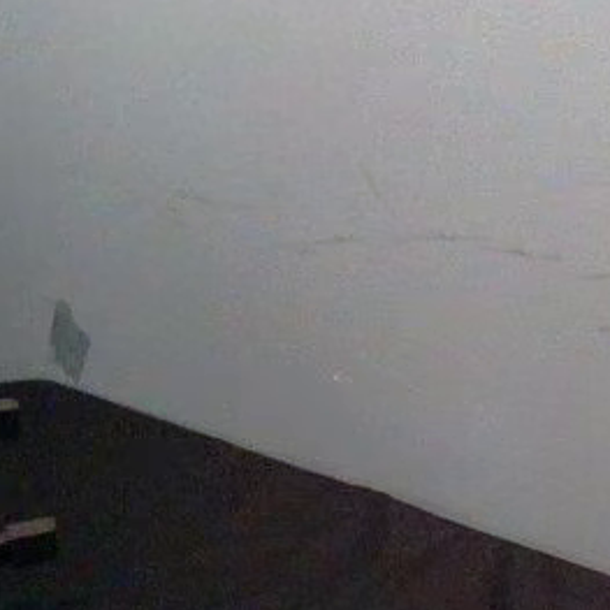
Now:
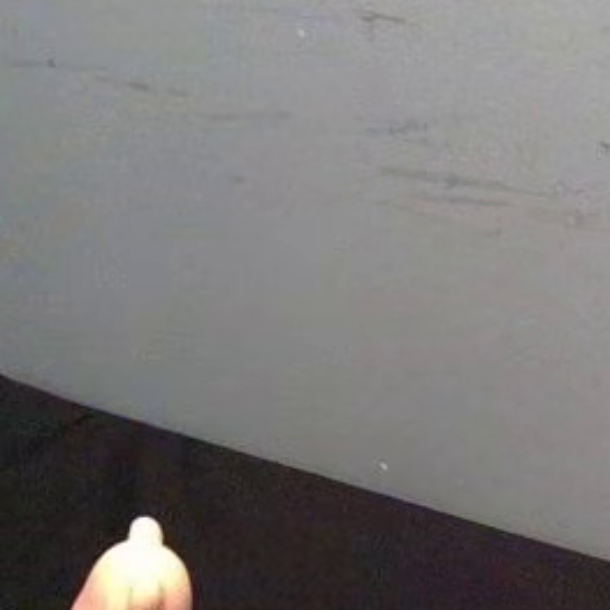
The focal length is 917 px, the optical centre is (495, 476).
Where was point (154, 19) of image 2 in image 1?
[534, 197]
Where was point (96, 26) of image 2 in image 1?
[482, 205]
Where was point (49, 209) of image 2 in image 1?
[433, 356]
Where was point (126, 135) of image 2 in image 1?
[504, 293]
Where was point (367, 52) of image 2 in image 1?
out of view
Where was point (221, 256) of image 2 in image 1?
[586, 396]
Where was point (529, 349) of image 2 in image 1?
out of view
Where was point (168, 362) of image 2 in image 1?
[531, 487]
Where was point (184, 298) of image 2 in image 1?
[549, 432]
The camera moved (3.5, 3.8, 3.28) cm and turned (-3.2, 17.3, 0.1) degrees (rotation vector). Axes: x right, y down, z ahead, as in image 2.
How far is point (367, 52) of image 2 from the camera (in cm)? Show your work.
Match in image 1: out of view, so can't triangulate
Depth by eye ≈ 37.8 cm
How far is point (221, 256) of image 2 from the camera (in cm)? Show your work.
Match in image 1: (586, 396)
Lens distortion: small
Corrected for the turn = (586, 396) rotated by (3.2, -17.3, -0.1) degrees = (306, 342)
Shift in y = 342 − 256 = 86 px
Pixels from centre = 342 − 476 = -134 px
Depth = (focal length × move down − pixels from centre × move ahead) / shift = (917 × 3.8 − (-134) × 3.28) / 86 = (3484.6 − (-439.52)) / 86 = 3924.12 / 86 = 45.6 cm
